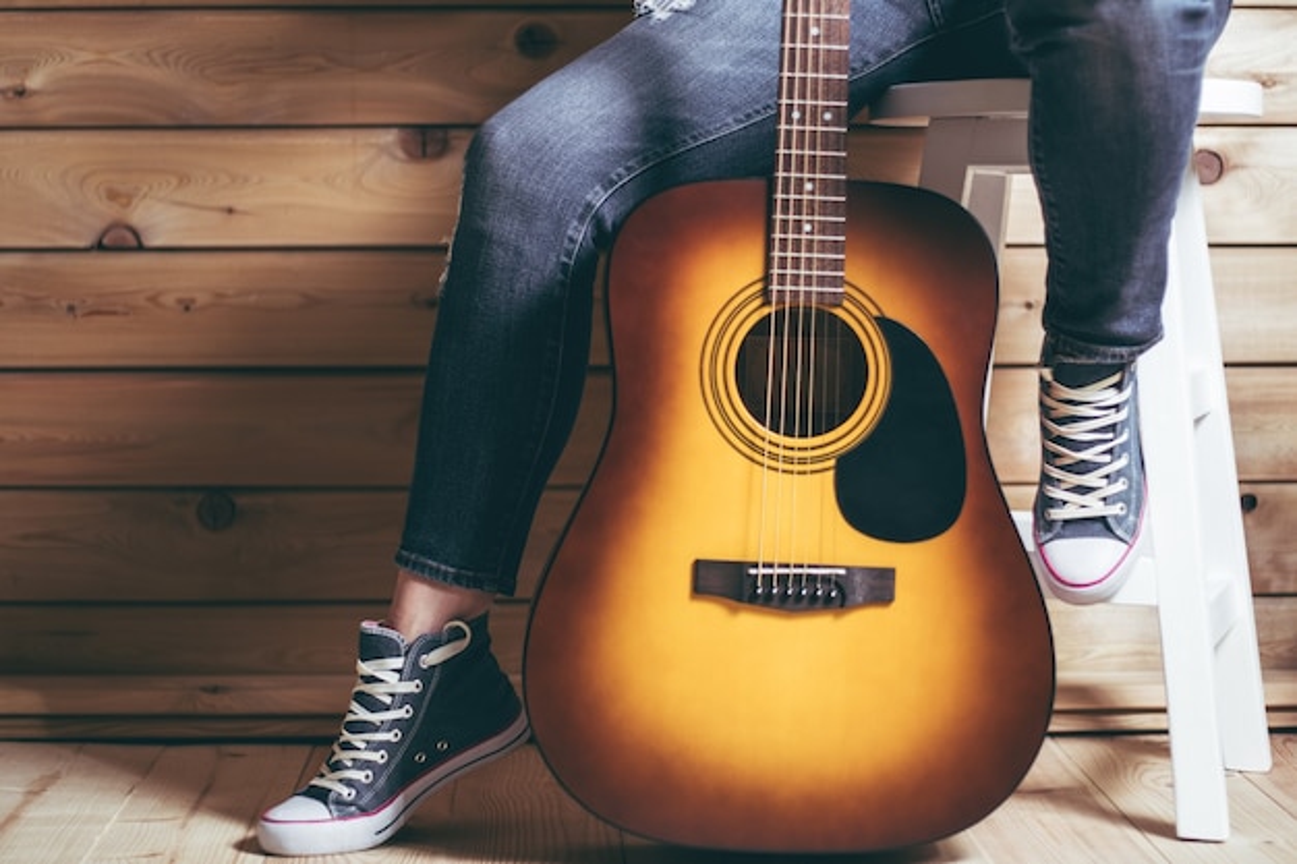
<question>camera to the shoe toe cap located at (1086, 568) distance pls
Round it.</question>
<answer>about 6ft</answer>
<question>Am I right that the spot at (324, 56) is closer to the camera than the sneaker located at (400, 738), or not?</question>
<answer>nope</answer>
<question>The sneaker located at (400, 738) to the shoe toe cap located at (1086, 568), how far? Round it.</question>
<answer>about 2ft</answer>
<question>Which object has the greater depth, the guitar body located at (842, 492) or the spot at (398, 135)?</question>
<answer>the spot at (398, 135)</answer>
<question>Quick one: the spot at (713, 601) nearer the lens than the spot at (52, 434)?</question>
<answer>yep</answer>
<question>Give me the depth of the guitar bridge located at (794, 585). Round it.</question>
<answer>about 6ft</answer>
